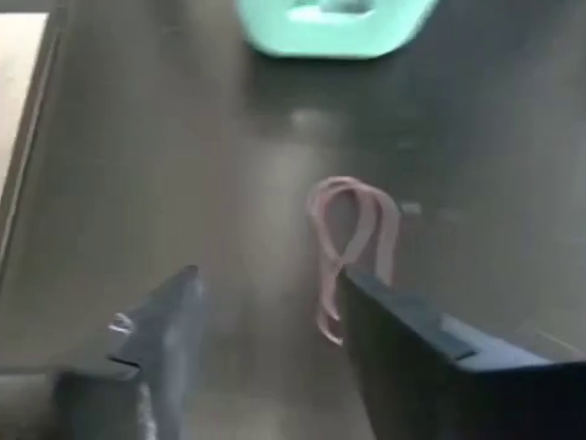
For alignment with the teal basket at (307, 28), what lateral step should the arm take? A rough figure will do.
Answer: Right: 2 cm.
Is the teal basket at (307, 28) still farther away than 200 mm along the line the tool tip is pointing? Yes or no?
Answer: No.
